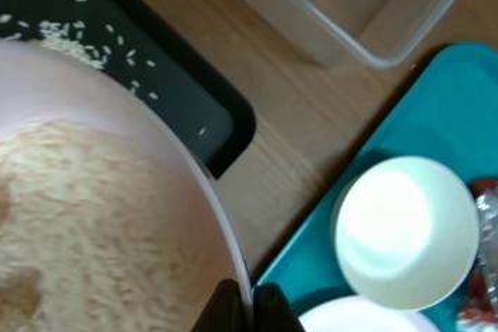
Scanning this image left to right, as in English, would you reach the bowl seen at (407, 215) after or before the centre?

after

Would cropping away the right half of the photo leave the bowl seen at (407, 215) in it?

no

